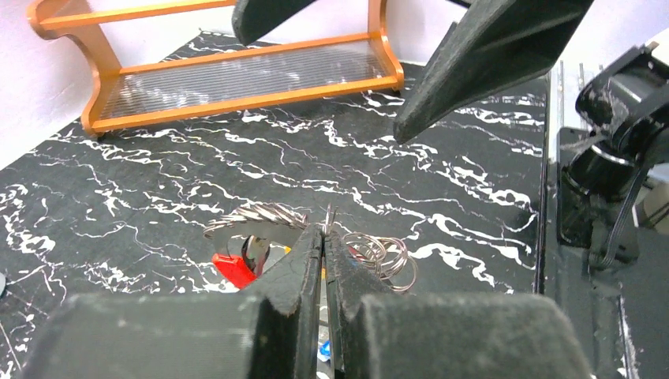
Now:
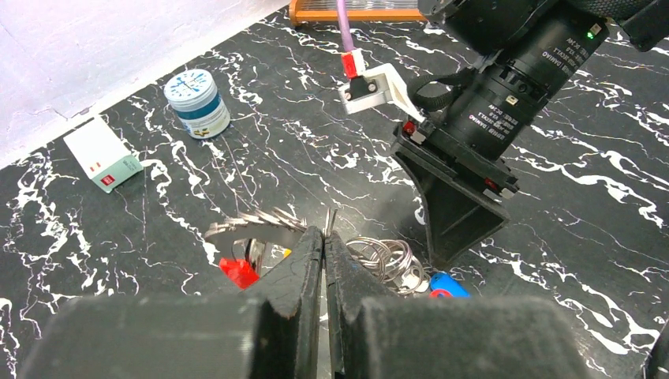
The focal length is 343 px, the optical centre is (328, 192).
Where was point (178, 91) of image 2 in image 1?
out of view
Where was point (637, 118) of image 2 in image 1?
[447, 174]
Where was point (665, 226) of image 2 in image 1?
[496, 283]
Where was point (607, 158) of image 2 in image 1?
[434, 223]
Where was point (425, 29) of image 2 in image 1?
[243, 118]
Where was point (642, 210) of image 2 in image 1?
[475, 271]
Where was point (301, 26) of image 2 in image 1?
[105, 136]
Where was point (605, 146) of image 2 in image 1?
[429, 210]
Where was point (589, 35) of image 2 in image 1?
moved
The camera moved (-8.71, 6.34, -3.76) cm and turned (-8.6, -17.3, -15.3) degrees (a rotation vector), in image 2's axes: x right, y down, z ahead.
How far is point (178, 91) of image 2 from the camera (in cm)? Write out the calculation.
Same point in image 1: out of view, so can't triangulate
Depth by eye: about 43.1 cm
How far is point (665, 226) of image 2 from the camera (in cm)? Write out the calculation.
Same point in image 1: (496, 283)
Lens distortion: small
Without the rotation = (496, 283) rotated by (8.6, 17.3, 15.3) degrees = (607, 306)
Parallax in y = 306 - 226 = 80 px
Pixels from centre = 306 - 192 = 114 px
Depth = (focal length * move down - pixels from centre * move ahead) / parallax = (343 * 6.34 - 114 * (-3.76)) / 80 = (2174.62 - (-428.64)) / 80 = 2603.26 / 80 = 32.5 cm
